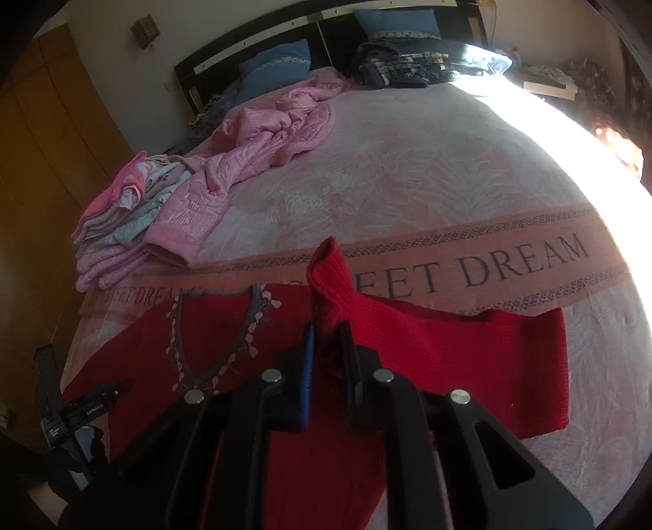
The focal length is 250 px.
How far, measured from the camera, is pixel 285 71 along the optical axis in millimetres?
926

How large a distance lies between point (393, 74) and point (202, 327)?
40.42 inches

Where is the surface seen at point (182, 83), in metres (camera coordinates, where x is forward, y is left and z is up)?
(1.125, 0.981, 1.247)

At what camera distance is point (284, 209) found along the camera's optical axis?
42.5 centimetres

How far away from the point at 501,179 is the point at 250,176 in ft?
1.739

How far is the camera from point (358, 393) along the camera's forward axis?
7.4cm

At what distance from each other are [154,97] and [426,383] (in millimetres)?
2218

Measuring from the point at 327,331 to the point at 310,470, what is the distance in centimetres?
15.9

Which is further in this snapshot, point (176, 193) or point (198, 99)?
point (198, 99)

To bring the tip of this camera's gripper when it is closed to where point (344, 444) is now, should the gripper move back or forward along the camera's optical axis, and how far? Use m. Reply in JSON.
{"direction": "forward", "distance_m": 0.049}

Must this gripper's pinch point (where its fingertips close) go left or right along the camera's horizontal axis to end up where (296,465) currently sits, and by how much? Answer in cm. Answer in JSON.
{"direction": "left", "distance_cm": 3.0}

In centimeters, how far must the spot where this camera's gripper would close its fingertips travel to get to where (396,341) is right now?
8.8

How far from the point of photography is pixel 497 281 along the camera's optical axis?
226 millimetres

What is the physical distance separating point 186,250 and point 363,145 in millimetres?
414

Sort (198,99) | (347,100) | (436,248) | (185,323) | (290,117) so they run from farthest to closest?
(198,99), (347,100), (290,117), (185,323), (436,248)

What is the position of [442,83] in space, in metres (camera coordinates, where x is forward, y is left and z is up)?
(0.693, -0.446, 0.713)

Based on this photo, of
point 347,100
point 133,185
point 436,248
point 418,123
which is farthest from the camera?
point 347,100

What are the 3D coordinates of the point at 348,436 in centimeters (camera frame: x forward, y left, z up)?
(18.3, -1.9, -14.7)

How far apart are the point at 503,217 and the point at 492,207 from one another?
0.026 meters

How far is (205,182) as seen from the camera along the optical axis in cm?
47.4

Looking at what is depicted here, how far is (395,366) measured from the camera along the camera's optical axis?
182 millimetres

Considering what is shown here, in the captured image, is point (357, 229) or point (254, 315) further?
point (357, 229)

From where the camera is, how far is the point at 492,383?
161 mm

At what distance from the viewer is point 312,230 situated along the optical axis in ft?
1.204

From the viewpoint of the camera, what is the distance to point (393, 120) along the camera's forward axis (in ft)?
1.773

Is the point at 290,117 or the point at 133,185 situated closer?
the point at 133,185

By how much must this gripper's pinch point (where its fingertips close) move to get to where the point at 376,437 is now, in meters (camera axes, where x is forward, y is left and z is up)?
(0.046, -0.041, -0.109)
